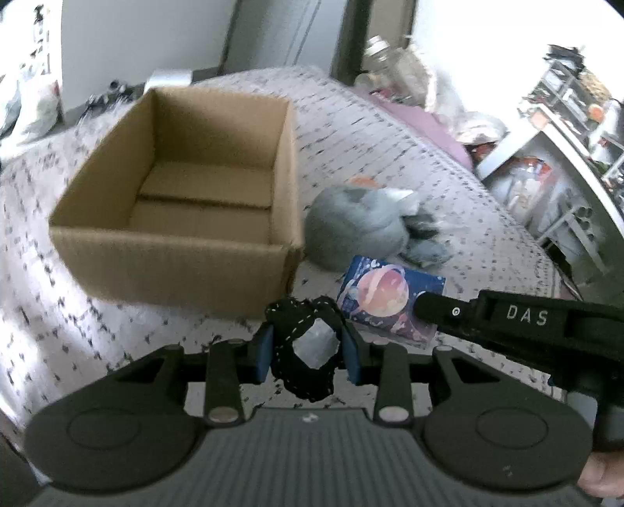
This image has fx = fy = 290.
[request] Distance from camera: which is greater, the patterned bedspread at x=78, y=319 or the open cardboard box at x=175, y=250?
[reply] patterned bedspread
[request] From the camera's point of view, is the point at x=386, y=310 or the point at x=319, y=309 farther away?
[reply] point at x=386, y=310
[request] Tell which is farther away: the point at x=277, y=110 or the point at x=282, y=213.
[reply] point at x=277, y=110
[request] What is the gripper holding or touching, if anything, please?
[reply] It appears to have a black item with white dots and a white middle between its jaws.
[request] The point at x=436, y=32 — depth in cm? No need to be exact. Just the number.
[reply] 72
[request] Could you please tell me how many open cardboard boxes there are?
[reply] Just one
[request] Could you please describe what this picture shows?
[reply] A black gripper is over a white surface covered in a dark speckled pattern, with an open cardboard box, a grey fuzzy bundle and a colourful packet on it, and cluttered shelves off to the right.
